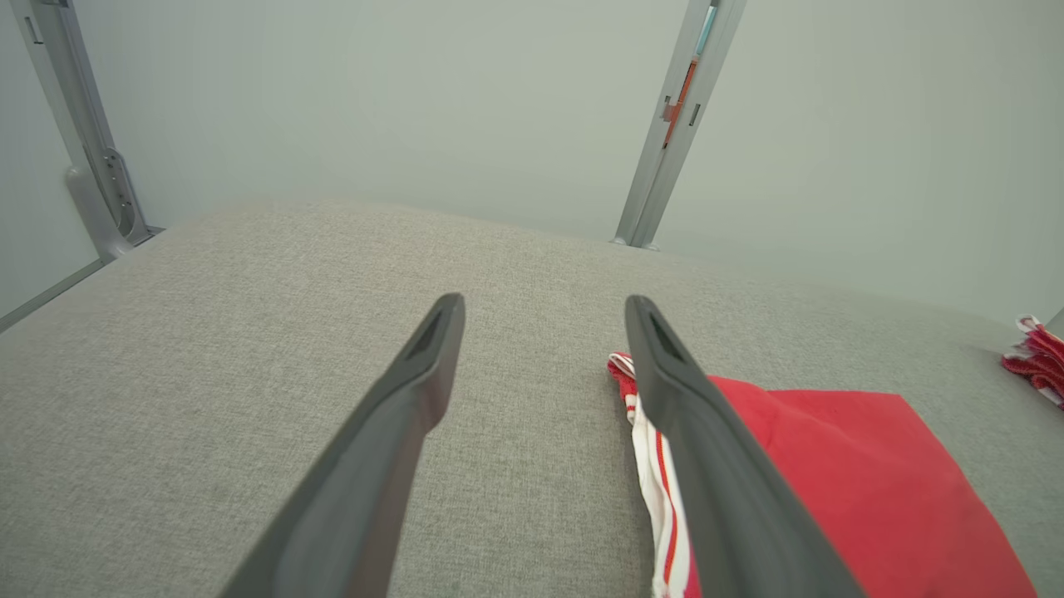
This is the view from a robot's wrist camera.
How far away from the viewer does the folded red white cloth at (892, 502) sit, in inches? The folded red white cloth at (892, 502) has a depth from the camera of 7.7 in.
